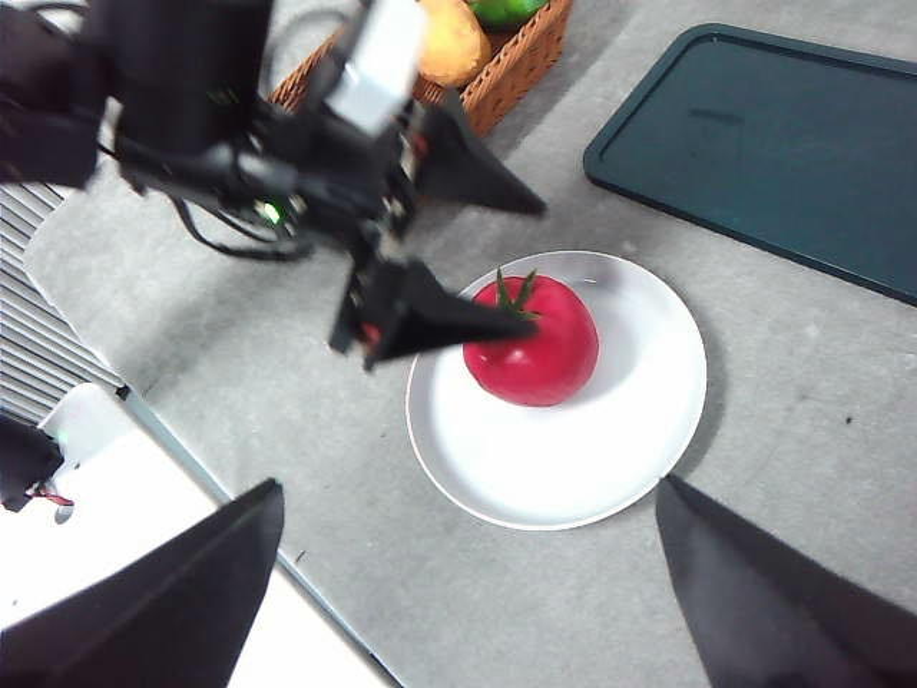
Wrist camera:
Q: Gripper needs to line up with the tray near column 781, row 144. Right or left?
(1) right
(2) left
A: 1
Q: Measured from the camera's view, what's the offset of the tray near column 781, row 144 from the tomato near column 533, row 346 in left/right, up/down and forward/back?
(1) 17 centimetres left, then 13 centimetres down, then 8 centimetres forward
(2) 17 centimetres right, then 13 centimetres down, then 8 centimetres forward
(3) 17 centimetres left, then 13 centimetres up, then 8 centimetres forward
(4) 17 centimetres right, then 13 centimetres up, then 8 centimetres forward
A: 4
Q: The tray near column 781, row 144: which way does the plate near column 631, row 432 have to move to get there, right or left?
(1) left
(2) right
A: 2
Q: Is the plate near column 631, row 432 down or up from the tray near column 781, row 144, going by the image?
(1) up
(2) down
A: 2
